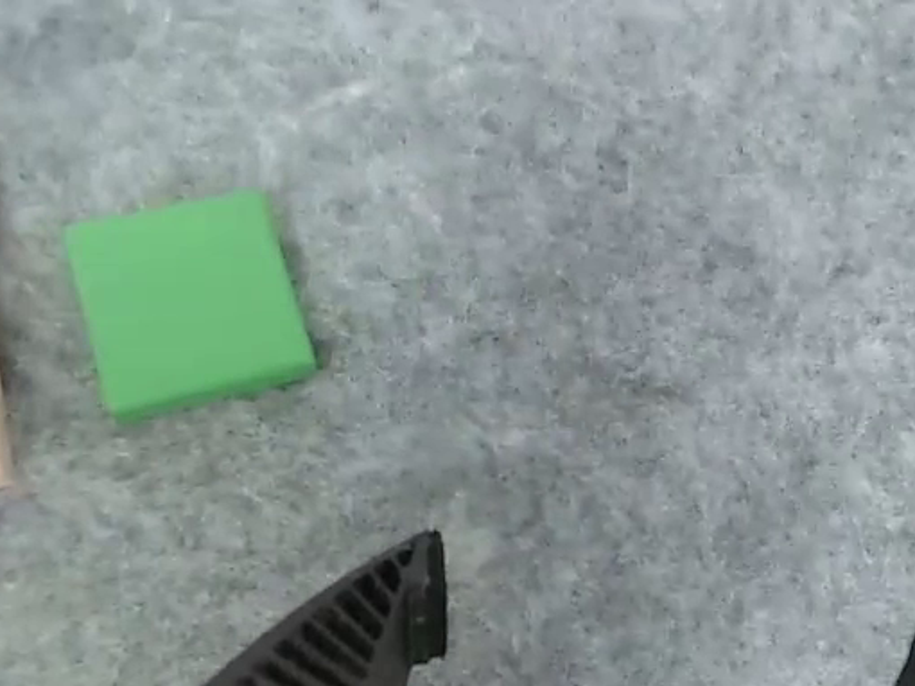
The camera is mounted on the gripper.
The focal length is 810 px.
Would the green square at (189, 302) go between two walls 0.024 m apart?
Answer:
no
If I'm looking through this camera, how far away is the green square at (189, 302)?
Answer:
approx. 0.146 m
